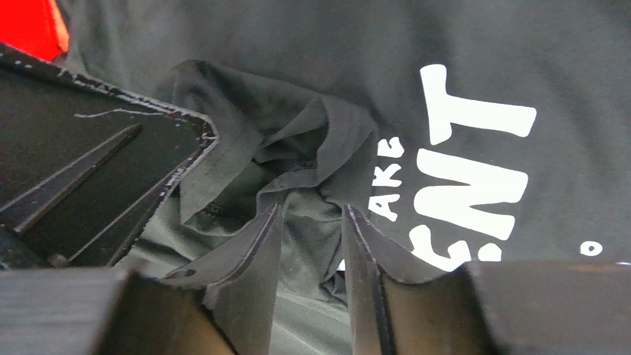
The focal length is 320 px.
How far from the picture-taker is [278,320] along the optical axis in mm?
233

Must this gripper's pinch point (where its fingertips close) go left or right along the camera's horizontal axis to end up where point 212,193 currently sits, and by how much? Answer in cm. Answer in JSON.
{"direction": "left", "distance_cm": 5.0}

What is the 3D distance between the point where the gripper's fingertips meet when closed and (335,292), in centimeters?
6.0

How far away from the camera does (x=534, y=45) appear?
12.1 centimetres

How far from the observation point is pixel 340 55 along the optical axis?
0.497 ft

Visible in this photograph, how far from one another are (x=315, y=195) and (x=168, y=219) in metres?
0.103

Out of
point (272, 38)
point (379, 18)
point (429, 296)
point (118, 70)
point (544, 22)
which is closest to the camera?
point (429, 296)

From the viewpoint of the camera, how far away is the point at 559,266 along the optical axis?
34mm

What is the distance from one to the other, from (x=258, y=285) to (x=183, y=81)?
0.115 meters

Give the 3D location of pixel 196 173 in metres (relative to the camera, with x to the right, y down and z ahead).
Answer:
(-0.057, -0.002, 0.159)

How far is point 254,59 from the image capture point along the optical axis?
0.555ft

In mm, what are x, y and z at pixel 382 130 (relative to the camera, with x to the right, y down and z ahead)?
(35, -22, 156)

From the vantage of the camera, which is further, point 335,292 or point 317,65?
point 335,292

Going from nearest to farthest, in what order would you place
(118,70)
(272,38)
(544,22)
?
(544,22), (272,38), (118,70)

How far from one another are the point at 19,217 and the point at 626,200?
0.682ft

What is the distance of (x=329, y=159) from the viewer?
143 mm

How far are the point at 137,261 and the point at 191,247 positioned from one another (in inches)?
2.83

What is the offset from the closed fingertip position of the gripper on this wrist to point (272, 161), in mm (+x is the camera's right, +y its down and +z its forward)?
(-21, -25, 26)

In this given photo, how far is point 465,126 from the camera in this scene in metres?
0.141

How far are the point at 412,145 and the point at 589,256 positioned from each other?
91 mm

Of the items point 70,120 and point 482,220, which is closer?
point 70,120

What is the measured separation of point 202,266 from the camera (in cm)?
7.7

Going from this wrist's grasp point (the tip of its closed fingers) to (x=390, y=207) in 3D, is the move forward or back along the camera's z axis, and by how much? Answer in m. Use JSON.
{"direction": "forward", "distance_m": 0.019}

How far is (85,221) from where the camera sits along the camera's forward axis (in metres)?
0.094

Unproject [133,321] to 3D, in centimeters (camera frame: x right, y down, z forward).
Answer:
(-1.9, 1.5, 3.3)

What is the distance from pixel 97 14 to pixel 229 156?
0.132 meters

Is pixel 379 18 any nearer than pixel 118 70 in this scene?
Yes
